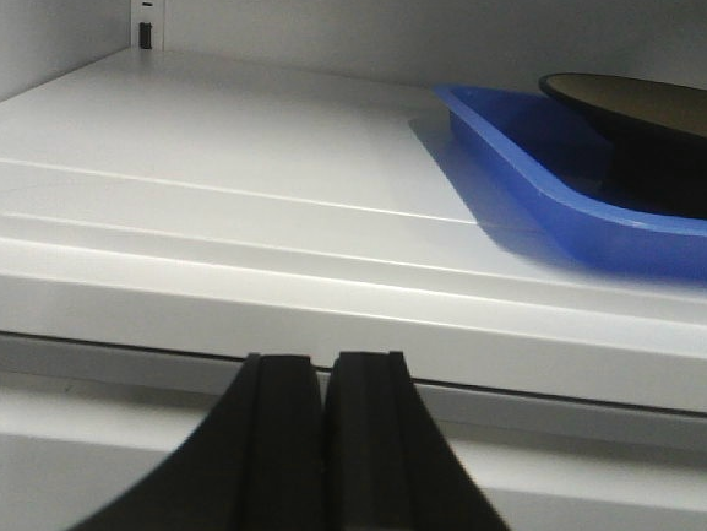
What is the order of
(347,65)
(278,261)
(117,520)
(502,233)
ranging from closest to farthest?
(117,520) < (278,261) < (502,233) < (347,65)

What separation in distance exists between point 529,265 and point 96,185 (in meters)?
0.176

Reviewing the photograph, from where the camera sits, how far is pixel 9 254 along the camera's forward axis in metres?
0.193

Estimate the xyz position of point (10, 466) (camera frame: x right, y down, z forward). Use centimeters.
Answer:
(-12.7, 7.4, 22.3)

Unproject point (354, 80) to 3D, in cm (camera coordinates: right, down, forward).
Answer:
(0.1, -18.7, 60.6)

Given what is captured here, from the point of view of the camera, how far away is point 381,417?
92 millimetres

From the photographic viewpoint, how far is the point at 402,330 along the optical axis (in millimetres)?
197

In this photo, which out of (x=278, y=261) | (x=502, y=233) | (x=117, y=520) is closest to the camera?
(x=117, y=520)

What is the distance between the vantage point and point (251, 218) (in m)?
0.241

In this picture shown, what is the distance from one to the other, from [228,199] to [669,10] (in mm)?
552

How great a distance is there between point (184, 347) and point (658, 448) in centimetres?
17.9

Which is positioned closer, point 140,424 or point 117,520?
point 117,520

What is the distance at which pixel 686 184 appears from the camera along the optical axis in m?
0.321

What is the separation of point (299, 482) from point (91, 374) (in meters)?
0.157

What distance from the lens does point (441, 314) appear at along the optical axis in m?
0.203

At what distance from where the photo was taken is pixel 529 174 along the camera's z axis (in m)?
0.261

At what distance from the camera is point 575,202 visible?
0.233 m

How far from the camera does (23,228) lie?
205mm

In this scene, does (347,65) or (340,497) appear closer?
(340,497)

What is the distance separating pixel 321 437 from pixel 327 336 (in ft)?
0.354

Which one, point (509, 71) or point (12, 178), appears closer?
point (12, 178)

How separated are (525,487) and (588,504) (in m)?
0.027

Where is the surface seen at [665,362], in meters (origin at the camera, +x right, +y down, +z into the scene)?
(0.102, 0.032, 0.206)
